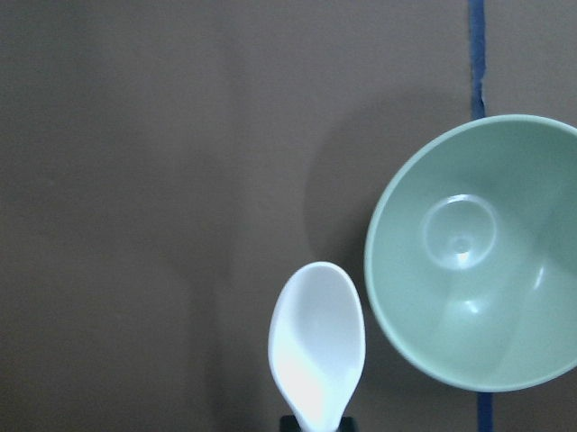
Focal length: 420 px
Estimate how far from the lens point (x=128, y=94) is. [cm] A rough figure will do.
About 25 centimeters

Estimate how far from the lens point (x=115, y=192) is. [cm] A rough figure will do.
About 25 centimeters

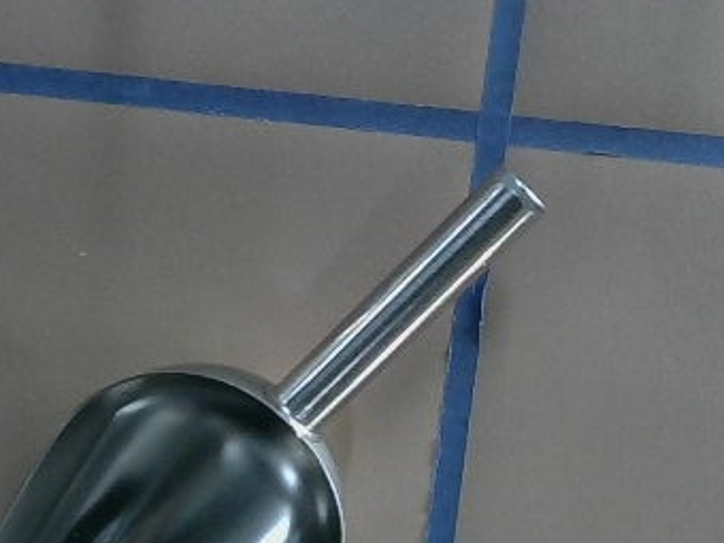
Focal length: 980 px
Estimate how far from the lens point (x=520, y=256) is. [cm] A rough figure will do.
About 34 centimeters

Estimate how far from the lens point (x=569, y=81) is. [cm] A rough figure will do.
About 33 centimeters

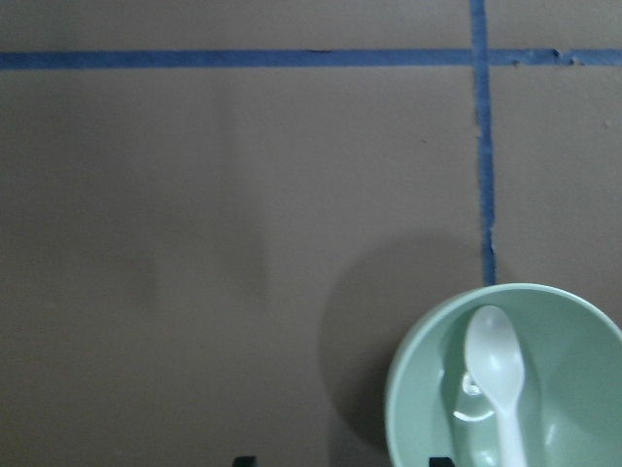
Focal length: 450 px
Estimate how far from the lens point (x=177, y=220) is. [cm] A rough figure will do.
About 27 centimeters

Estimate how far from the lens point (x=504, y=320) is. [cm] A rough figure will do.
About 28 centimeters

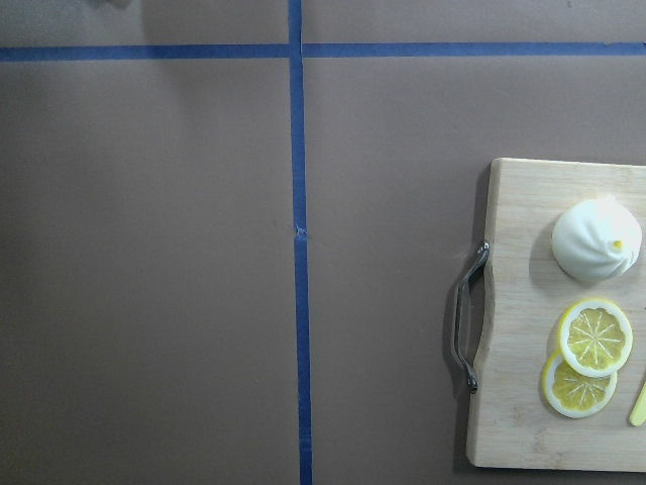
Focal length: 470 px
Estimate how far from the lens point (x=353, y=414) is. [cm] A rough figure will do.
About 37 centimeters

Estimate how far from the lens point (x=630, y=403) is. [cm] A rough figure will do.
About 37 centimeters

